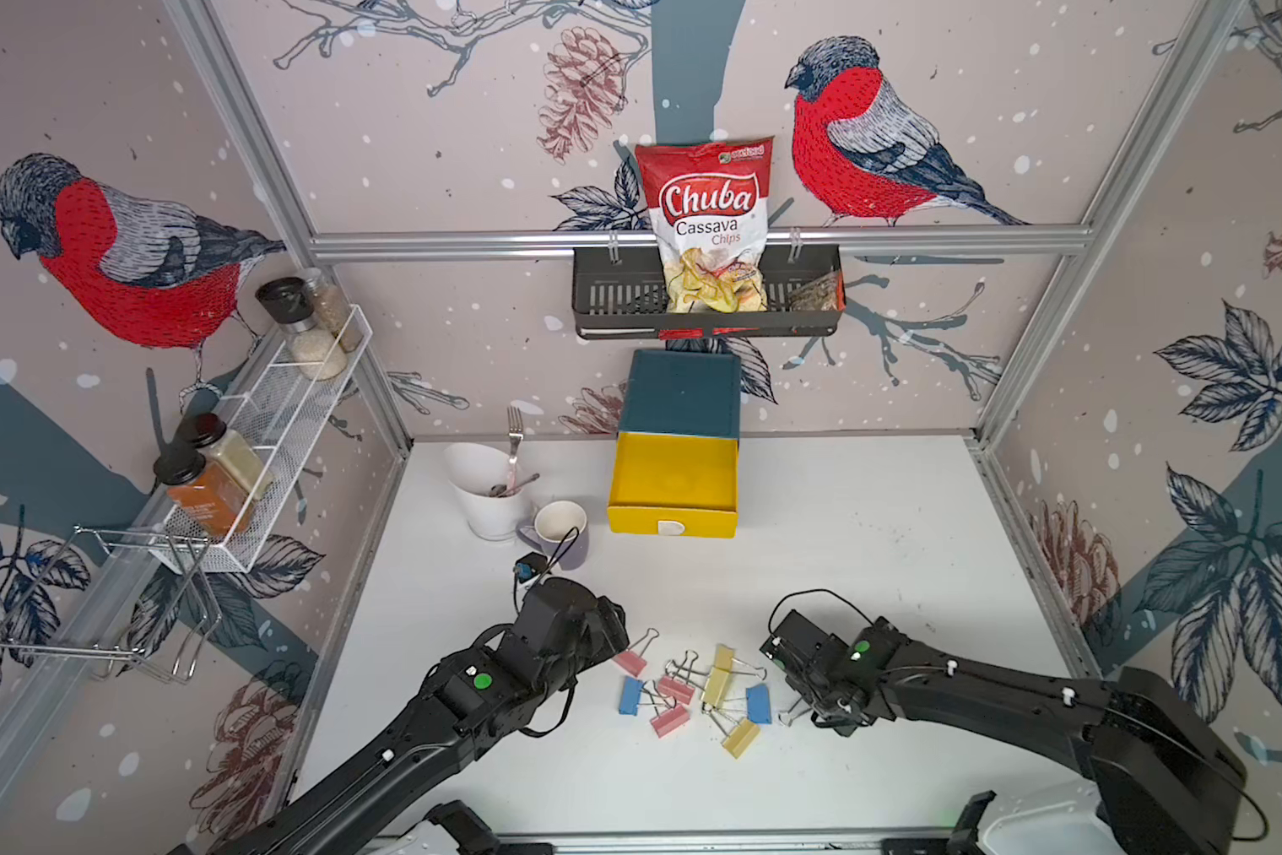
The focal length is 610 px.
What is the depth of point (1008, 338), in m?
1.144
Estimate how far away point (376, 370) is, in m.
1.132
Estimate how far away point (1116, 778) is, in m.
0.419
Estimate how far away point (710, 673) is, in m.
0.896
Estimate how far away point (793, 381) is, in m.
1.209
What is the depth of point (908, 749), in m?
0.862
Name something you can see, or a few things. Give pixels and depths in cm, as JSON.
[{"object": "pink binder clip", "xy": [677, 686], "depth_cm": 90.0}, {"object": "pink binder clip", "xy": [662, 722], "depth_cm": 86.2}, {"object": "white wire spice shelf", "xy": [289, 387], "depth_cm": 86.5}, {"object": "black lid spice jar", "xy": [316, 353], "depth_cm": 84.2}, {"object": "metal fork", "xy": [515, 419], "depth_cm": 104.0}, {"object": "white utensil cup", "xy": [478, 474], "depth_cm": 105.3}]
